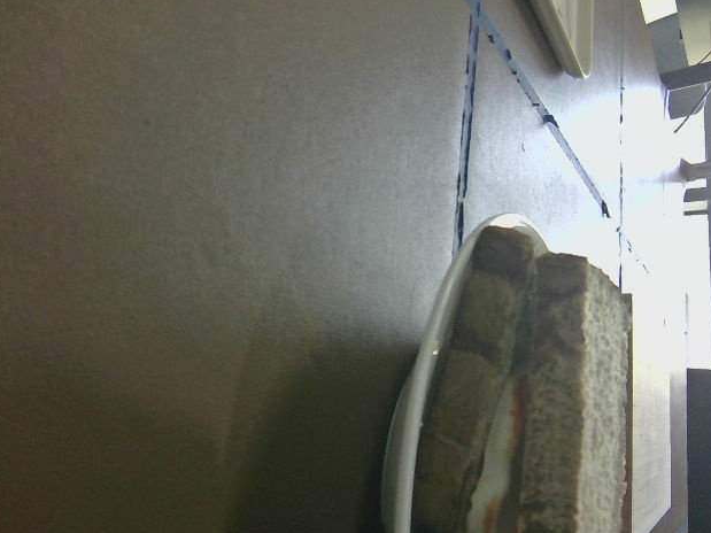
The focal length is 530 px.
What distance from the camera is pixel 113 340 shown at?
0.108 metres

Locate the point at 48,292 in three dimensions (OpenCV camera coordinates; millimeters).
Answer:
(-56, 5, 98)

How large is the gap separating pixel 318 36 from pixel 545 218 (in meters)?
0.235

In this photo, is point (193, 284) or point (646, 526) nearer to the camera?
point (193, 284)

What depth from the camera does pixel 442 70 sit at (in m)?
0.235

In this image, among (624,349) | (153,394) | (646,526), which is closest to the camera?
(153,394)

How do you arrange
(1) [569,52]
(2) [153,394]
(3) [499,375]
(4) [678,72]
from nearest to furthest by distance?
(2) [153,394], (3) [499,375], (1) [569,52], (4) [678,72]

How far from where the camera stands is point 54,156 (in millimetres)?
100

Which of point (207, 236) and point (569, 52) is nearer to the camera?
point (207, 236)

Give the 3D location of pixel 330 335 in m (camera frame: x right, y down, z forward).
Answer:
(-0.008, 0.021, 0.163)

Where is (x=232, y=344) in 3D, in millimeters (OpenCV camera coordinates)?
(-30, 19, 132)

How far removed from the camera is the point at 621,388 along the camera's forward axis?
198mm

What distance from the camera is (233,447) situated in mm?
131

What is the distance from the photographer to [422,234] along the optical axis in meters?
0.214

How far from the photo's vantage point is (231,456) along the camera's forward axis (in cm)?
13.0

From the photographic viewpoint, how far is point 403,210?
20.3 cm

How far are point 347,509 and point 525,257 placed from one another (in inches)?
3.76

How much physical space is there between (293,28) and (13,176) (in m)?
0.092

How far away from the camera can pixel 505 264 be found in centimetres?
16.2

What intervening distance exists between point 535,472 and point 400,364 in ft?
0.207

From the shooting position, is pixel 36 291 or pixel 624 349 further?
pixel 624 349

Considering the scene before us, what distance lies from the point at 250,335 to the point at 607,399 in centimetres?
11.9
